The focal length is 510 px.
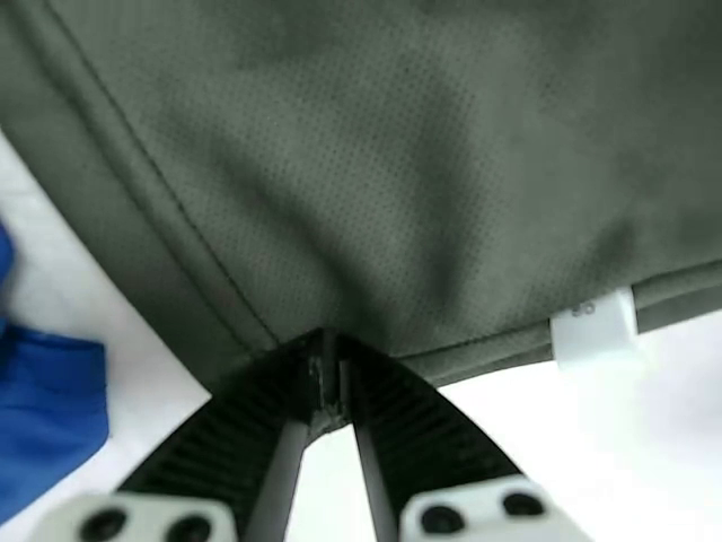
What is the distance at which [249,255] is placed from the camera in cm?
13.8

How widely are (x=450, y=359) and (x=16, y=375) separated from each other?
12.7cm

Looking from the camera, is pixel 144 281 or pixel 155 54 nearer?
pixel 155 54

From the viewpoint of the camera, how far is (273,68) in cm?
11.8

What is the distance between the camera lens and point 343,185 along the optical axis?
5.00 inches

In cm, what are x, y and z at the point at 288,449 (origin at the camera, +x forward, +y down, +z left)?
(9.8, 3.4, 1.4)

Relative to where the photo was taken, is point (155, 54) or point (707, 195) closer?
point (155, 54)

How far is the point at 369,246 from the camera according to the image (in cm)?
13.3

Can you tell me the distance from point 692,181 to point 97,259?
0.16 meters

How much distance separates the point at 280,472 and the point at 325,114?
0.259 ft

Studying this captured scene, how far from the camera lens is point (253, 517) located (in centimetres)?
7.7

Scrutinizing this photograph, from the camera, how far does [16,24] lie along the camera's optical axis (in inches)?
4.19

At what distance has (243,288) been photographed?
0.467ft

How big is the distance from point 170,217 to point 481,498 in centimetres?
10.0

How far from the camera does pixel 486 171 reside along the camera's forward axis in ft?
0.41

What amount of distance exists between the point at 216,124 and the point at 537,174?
8.0cm

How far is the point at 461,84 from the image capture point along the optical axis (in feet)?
0.38

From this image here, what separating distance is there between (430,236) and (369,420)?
5.5 centimetres

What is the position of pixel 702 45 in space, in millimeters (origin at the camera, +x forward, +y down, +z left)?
(121, -54, -82)

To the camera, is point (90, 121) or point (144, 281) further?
point (144, 281)

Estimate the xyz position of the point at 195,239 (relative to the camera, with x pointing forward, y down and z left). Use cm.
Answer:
(13.5, -0.8, 4.4)
